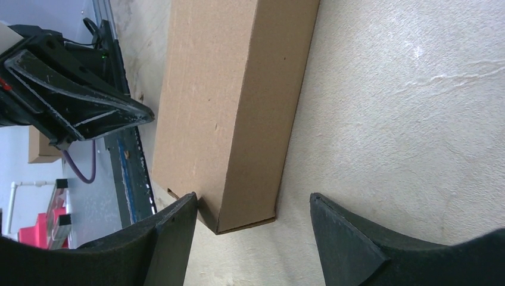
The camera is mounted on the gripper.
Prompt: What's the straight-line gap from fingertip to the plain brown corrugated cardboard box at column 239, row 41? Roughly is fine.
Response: Roughly 8 centimetres

